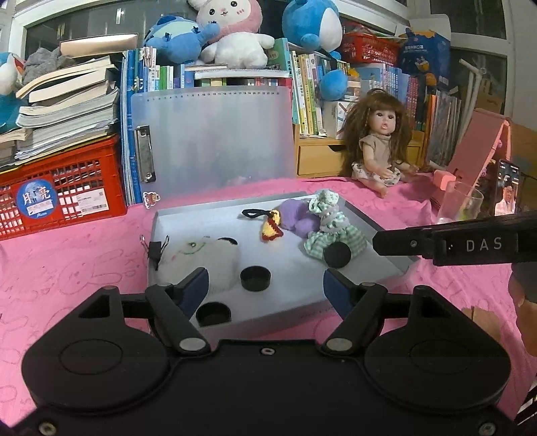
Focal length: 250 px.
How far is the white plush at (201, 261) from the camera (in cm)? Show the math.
Actual size ≈ 7.4 cm
Edge pixels: (172, 255), (238, 269)
Size in pixels = √((238 - 172)² + (269 - 255)²) = 67 px
Distance = focal length × actual size / size in pixels = 250 × 7.4 / 67 = 27.6 cm
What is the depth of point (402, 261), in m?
0.276
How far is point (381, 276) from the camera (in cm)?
27.8
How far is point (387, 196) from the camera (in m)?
0.503
